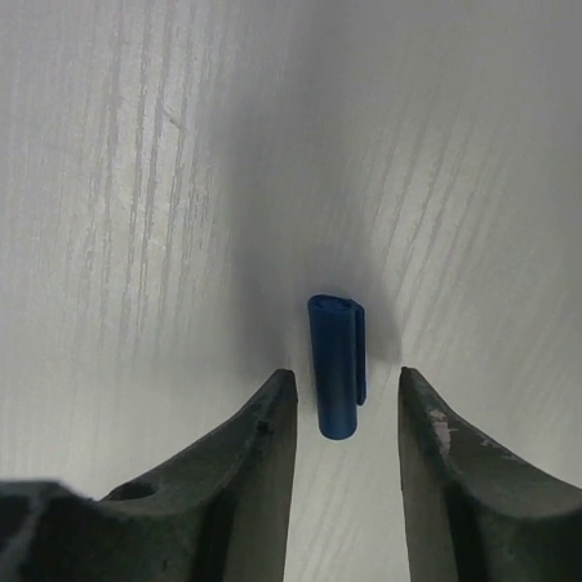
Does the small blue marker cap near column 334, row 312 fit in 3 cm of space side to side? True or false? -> True.
